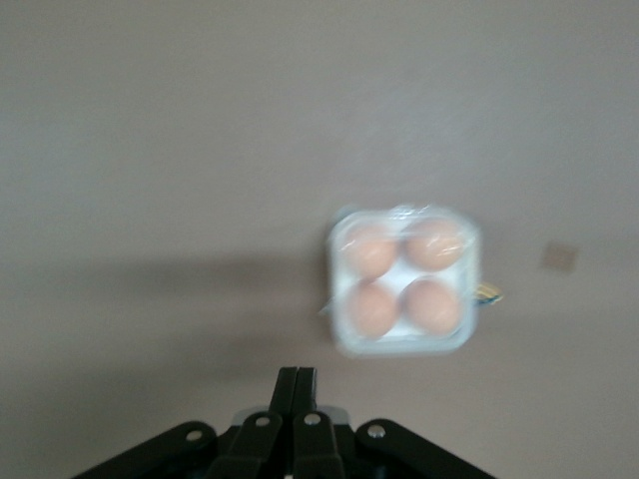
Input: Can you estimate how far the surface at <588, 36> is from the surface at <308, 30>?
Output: Around 8.8 inches.
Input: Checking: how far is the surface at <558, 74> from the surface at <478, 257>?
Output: Around 6.4 inches.
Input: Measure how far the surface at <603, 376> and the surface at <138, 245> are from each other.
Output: Around 16.4 inches.
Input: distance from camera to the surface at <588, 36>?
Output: Around 12.1 inches.
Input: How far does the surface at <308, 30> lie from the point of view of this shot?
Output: Around 11.8 inches.
